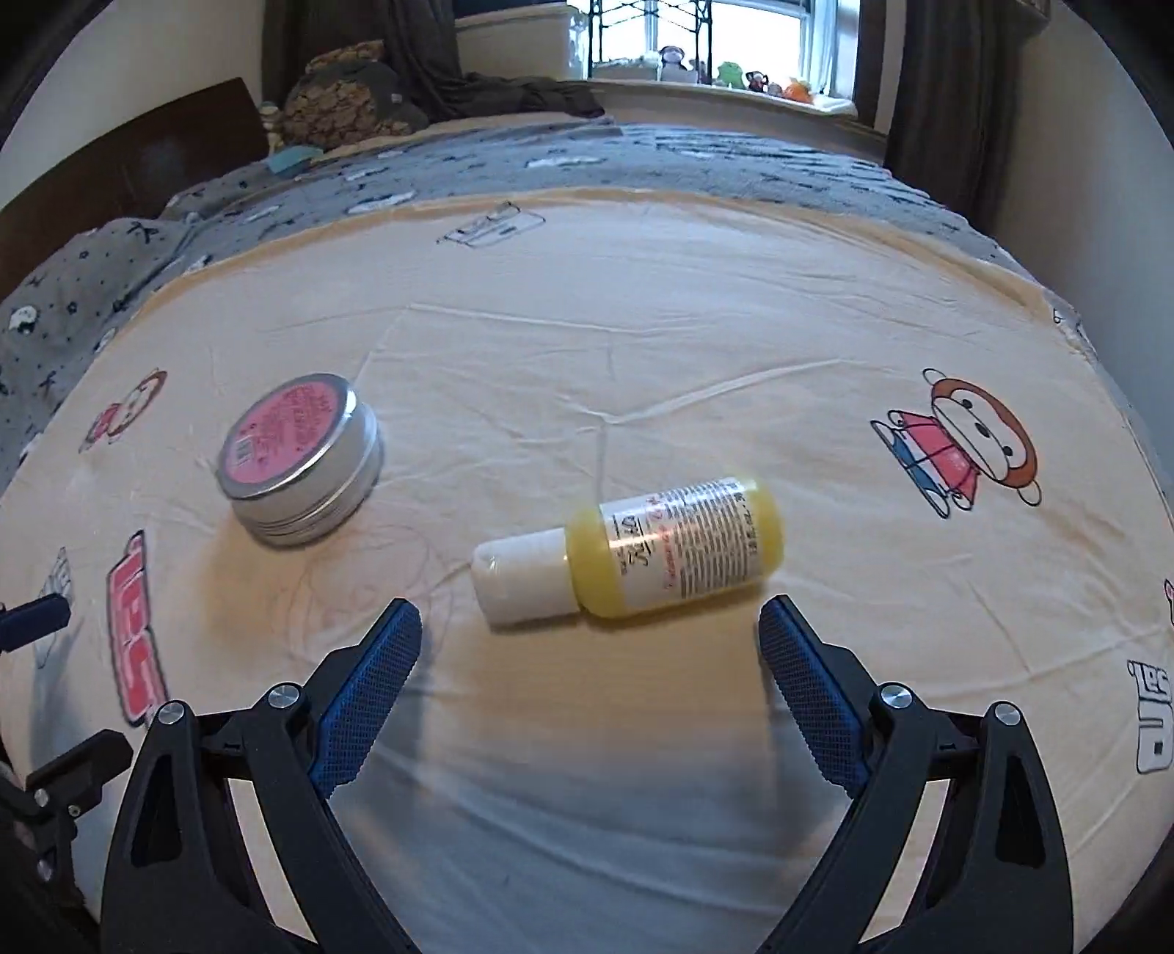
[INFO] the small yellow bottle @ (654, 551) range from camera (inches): 4.3
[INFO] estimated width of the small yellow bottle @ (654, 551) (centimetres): 2.9
